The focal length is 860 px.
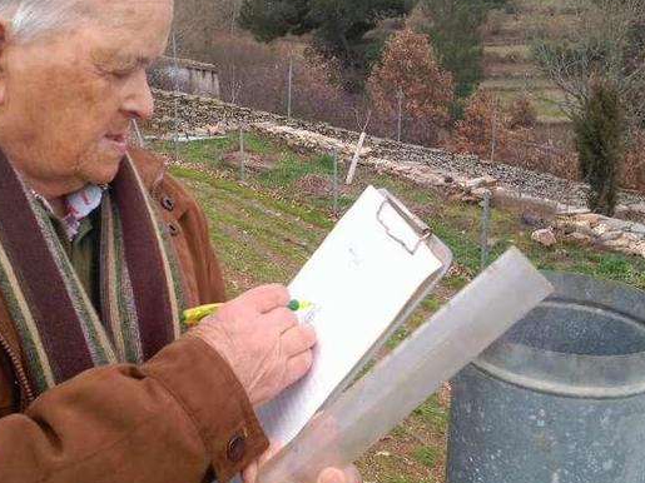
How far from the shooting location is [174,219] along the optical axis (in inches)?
71.0

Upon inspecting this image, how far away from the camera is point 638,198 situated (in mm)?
19055

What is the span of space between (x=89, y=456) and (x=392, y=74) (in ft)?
78.0

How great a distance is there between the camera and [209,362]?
4.23ft

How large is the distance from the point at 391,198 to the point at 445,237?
11320 millimetres

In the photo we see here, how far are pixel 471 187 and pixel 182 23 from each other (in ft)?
55.1

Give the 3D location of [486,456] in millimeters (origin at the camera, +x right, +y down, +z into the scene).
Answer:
(230, 301, 1218)

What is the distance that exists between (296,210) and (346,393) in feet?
40.7

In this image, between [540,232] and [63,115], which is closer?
[63,115]

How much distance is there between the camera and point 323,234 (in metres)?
12.6

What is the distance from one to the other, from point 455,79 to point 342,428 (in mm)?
25509

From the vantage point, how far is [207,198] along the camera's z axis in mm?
13834

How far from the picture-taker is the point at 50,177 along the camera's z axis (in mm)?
1522

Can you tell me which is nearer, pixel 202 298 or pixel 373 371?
pixel 373 371

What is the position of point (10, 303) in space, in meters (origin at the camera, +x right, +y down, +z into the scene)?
(-0.49, 0.10, 1.36)

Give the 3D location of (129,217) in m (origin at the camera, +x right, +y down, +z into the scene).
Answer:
(-0.37, -0.05, 1.66)

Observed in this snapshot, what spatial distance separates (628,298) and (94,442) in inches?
31.9

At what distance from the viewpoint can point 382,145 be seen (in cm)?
2003

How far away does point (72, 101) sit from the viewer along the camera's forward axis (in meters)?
1.41

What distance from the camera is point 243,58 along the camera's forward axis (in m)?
29.7

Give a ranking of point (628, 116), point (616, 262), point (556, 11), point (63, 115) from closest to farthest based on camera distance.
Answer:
point (63, 115)
point (616, 262)
point (628, 116)
point (556, 11)

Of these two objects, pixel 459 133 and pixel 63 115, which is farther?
pixel 459 133

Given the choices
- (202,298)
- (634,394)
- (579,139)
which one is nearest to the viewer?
(634,394)
